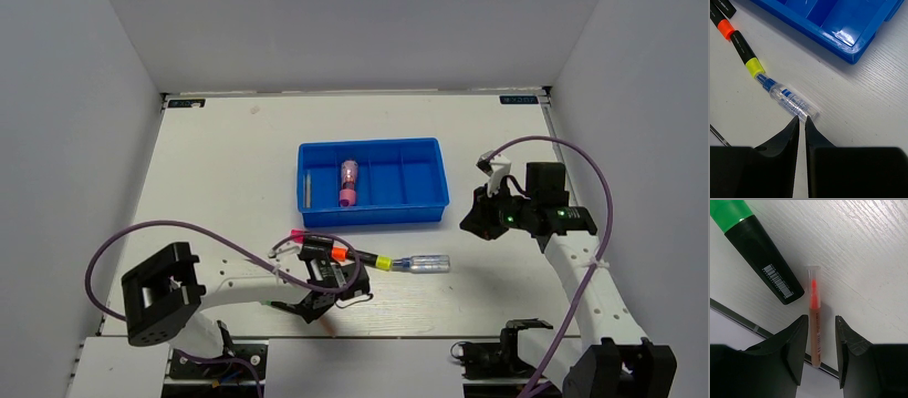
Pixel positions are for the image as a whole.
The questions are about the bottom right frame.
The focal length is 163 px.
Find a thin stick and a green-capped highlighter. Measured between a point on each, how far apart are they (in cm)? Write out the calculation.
Thin stick: pixel (815, 323), depth: about 16.3 cm
Green-capped highlighter: pixel (760, 253), depth: about 12.4 cm
Gap in the image plane: about 7.2 cm
Depth gap = 16.3 - 12.4 = 3.9 cm
Total distance = sqrt(gap in the image plane^2 + depth gap^2) = sqrt(7.2^2 + 3.9^2) = 8.2 cm
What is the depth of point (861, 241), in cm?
13.7
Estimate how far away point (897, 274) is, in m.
0.152
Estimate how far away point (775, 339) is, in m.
0.088
